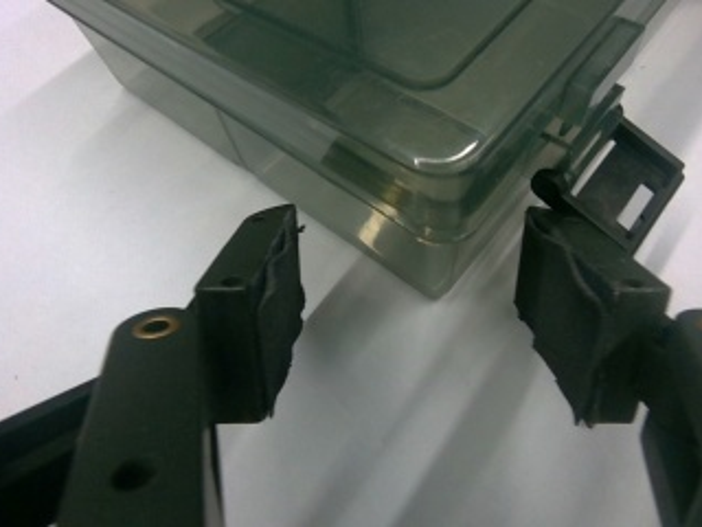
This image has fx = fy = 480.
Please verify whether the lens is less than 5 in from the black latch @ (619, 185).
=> Yep
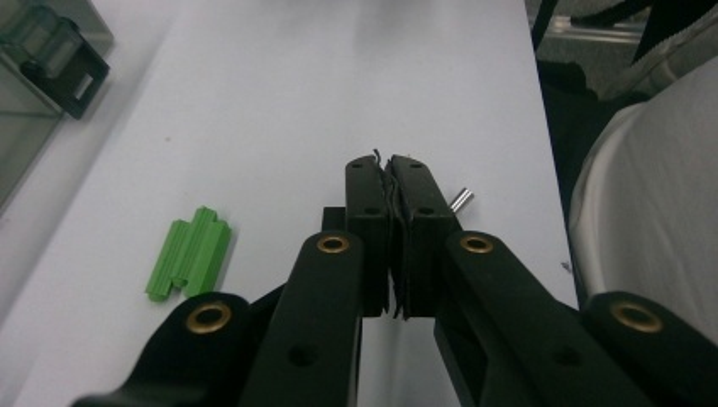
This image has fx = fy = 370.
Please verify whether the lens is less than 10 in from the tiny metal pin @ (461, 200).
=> Yep
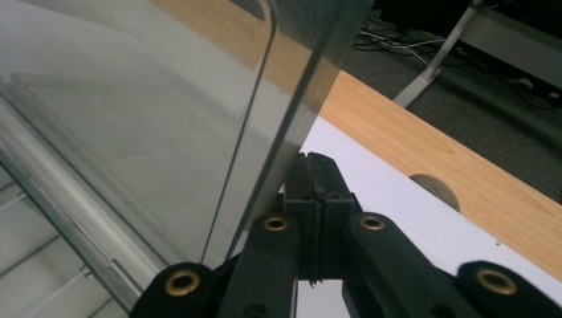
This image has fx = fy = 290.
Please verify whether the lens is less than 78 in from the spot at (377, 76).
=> Yep
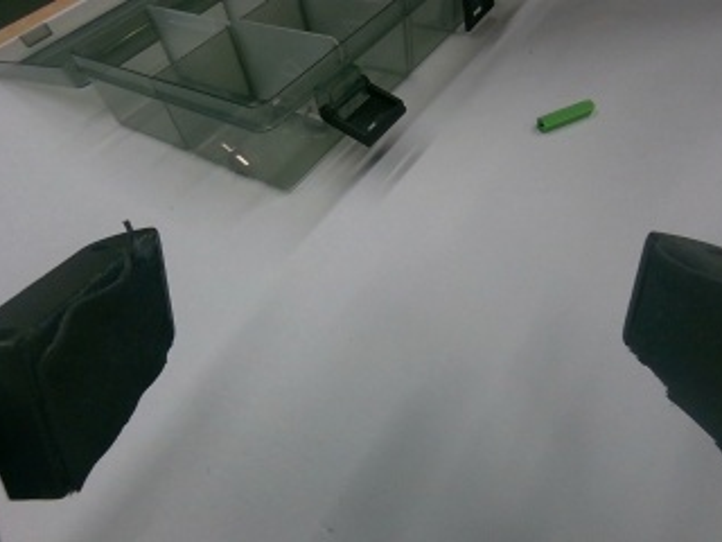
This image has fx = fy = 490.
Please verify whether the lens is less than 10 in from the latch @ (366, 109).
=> Yep
